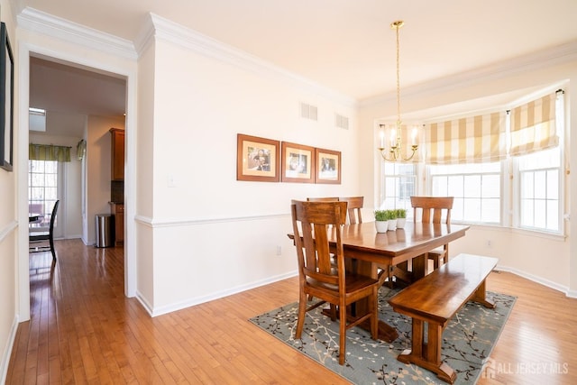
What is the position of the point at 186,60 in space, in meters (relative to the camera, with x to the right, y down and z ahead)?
(-1.04, -1.34, 2.83)

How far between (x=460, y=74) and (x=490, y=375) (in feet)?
11.9

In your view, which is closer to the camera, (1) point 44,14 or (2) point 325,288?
(2) point 325,288

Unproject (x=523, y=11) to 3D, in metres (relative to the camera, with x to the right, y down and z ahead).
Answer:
(2.10, -1.62, 2.48)

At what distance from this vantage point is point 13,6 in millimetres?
2246

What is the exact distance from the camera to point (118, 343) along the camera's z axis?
7.04ft

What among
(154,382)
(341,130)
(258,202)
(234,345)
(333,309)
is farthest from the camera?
(341,130)

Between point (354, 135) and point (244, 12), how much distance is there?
301cm

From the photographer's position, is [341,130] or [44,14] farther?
[341,130]

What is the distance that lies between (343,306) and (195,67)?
267 centimetres

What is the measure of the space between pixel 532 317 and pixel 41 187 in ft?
31.8

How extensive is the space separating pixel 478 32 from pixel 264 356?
3.60 meters

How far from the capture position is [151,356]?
1.98 meters

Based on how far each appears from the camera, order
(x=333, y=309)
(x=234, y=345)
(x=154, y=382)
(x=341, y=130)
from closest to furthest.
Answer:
1. (x=154, y=382)
2. (x=234, y=345)
3. (x=333, y=309)
4. (x=341, y=130)

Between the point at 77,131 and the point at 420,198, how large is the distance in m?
7.89

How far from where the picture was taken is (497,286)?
345cm

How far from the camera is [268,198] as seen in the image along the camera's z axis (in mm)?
3592

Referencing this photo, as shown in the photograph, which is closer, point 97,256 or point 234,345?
point 234,345

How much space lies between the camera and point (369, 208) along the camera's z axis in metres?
4.90

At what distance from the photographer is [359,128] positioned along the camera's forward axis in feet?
16.6

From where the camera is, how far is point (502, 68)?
3557 millimetres

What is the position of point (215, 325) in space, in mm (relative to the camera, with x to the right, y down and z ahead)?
(-646, 1173, 2439)

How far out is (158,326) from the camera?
94.8 inches
